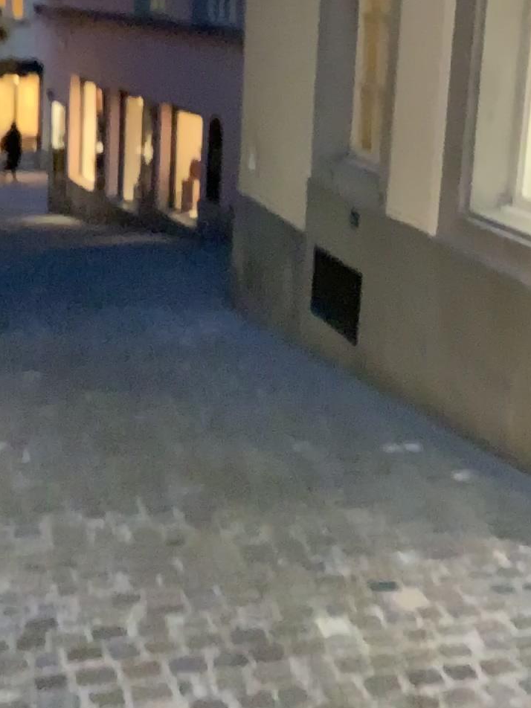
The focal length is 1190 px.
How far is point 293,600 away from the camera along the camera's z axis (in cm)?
334

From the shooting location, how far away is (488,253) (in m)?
4.80

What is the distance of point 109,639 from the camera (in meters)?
3.09

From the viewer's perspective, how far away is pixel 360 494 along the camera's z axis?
4279mm

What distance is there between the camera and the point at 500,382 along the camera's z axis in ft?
15.5

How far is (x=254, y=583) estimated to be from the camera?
3.46 m

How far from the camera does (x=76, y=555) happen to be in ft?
12.0

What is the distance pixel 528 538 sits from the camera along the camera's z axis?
12.6 ft

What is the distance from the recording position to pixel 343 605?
3307 millimetres
